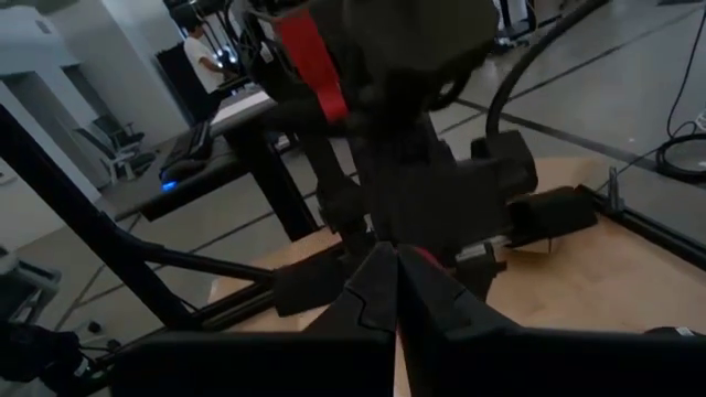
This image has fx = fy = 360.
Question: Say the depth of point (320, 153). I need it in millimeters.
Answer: The depth is 549 millimeters.

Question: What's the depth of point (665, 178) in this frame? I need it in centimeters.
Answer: That's 153 centimeters.

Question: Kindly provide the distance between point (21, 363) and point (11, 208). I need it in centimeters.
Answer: ~455 centimeters

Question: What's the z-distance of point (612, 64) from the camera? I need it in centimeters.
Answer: About 266 centimeters from the camera.

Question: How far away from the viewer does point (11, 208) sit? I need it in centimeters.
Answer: Roughly 384 centimeters from the viewpoint.

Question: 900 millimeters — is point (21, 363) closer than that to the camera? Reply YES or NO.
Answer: YES

